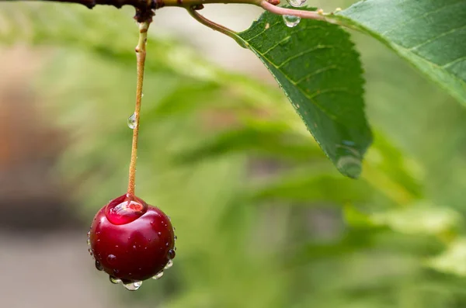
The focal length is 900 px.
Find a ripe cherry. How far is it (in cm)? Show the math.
Position in the image: (131, 240)
Edge pixels: (112, 200), (149, 277)
Apparent size = sqrt((149 - 112)**2 + (277 - 200)**2) = 85 px
Actual size ~ 1.9 cm
Distance from the camera = focal length * actual size / apparent size = 900 * 1.9 / 85 = 20.1 cm
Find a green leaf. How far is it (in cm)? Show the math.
Position in the image: (318, 82)
Edge pixels: (268, 12), (359, 172)
Apparent size = sqrt((359 - 268)**2 + (172 - 12)**2) = 184 px
Actual size ~ 4.5 cm
Distance from the camera = focal length * actual size / apparent size = 900 * 4.5 / 184 = 22.0 cm
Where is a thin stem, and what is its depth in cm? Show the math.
Position in the image: (139, 97)
Edge pixels: (130, 193), (144, 22)
Apparent size = sqrt((144 - 130)**2 + (193 - 22)**2) = 172 px
Actual size ~ 3.7 cm
Distance from the camera = focal length * actual size / apparent size = 900 * 3.7 / 172 = 19.4 cm
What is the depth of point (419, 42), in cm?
19.6
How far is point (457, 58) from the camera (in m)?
0.195
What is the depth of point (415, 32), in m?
0.197
